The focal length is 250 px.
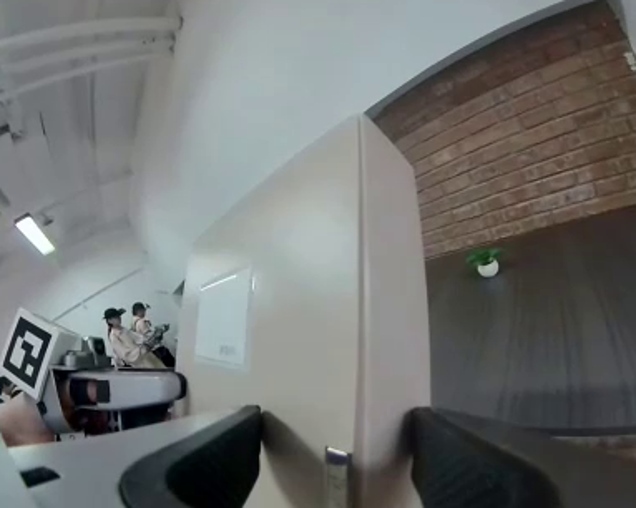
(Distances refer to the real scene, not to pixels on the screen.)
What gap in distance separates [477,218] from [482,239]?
0.306 ft

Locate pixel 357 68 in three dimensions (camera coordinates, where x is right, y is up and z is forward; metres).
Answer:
(0.135, 0.686, 0.826)

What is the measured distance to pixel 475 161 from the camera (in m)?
0.820

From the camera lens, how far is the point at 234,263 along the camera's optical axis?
137mm

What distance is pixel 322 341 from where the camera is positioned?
8.5 centimetres

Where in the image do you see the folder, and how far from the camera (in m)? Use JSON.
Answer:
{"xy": [337, 402], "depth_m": 0.071}

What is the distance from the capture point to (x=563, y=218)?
0.667 meters

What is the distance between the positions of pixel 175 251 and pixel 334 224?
11.240 feet

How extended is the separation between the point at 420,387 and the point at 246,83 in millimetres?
1494

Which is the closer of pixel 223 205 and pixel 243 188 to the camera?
pixel 243 188

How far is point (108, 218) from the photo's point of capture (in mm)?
3606

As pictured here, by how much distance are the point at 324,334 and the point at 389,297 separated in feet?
0.089

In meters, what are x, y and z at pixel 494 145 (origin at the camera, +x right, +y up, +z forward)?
(0.615, 0.407, 0.755)

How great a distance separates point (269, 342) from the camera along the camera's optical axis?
0.335ft

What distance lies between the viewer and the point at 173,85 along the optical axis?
1.589 metres

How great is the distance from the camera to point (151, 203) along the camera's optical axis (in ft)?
9.369

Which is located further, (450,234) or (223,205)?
(223,205)

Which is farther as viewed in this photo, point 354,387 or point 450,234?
point 450,234
